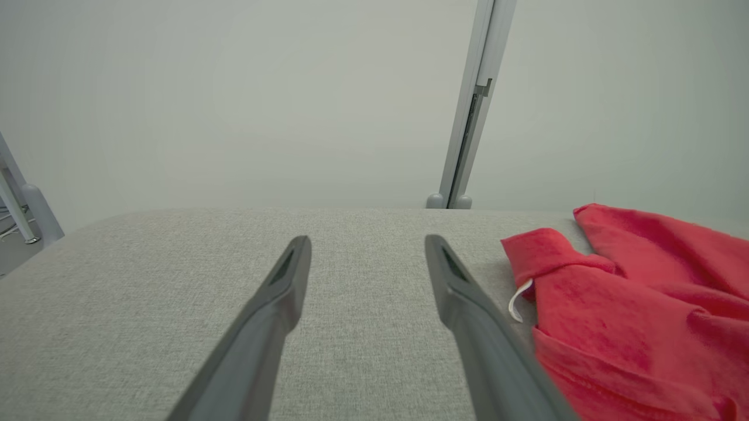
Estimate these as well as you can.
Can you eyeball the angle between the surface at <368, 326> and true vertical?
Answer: 90 deg
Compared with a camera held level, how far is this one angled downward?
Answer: 27 deg
